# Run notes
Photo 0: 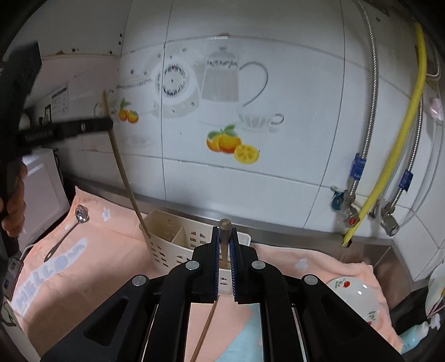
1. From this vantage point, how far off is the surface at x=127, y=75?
approx. 27.2 cm
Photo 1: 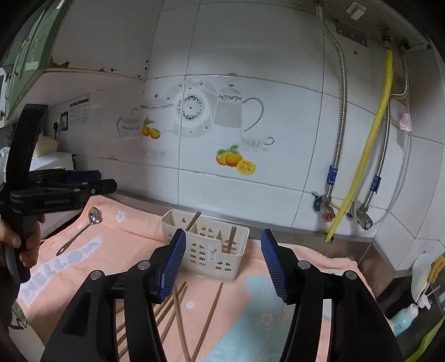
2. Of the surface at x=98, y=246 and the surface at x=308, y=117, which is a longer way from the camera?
the surface at x=98, y=246
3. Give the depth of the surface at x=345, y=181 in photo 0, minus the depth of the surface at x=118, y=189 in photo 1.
-25.0 cm
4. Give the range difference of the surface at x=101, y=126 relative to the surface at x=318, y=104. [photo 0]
approx. -8.7 cm
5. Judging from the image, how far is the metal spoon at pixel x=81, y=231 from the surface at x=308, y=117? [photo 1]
approx. 77.4 cm
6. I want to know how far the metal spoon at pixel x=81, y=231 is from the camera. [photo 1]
approx. 44.1 cm
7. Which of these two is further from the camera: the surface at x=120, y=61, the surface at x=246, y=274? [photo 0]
the surface at x=120, y=61
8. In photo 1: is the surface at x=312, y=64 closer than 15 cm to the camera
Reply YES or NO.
NO
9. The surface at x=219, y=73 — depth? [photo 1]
approx. 33.7 cm
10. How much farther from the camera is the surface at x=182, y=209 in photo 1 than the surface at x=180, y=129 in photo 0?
16.4 cm
